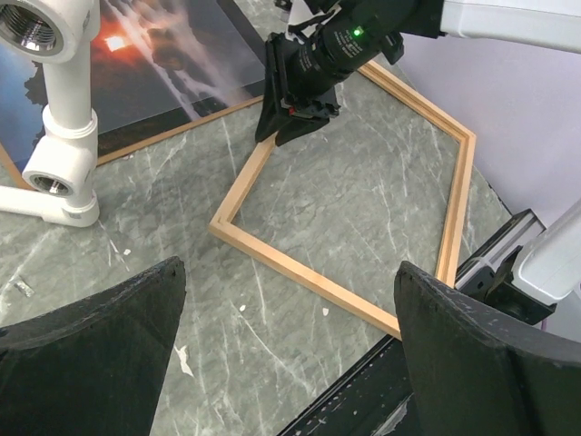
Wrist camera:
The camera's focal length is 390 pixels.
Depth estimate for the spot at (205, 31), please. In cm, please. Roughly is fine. roughly 60 centimetres
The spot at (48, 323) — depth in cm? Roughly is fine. roughly 9 centimetres
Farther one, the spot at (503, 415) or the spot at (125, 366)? the spot at (125, 366)
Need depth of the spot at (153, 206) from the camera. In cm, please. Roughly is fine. roughly 47 centimetres
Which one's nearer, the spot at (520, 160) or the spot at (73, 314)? the spot at (73, 314)
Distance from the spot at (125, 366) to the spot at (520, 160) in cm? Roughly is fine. roughly 76 centimetres
